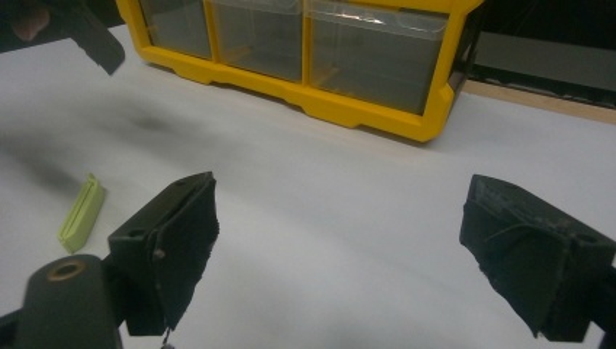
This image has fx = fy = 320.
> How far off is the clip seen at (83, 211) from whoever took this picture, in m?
approximately 0.201 m
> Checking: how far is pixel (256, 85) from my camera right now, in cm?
approximately 34.3 cm
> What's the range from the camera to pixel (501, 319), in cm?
approximately 16.1 cm
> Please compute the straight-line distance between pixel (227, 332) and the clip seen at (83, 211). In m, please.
approximately 0.126 m
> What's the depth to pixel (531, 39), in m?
approximately 1.348 m
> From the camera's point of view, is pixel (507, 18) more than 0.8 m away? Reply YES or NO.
YES
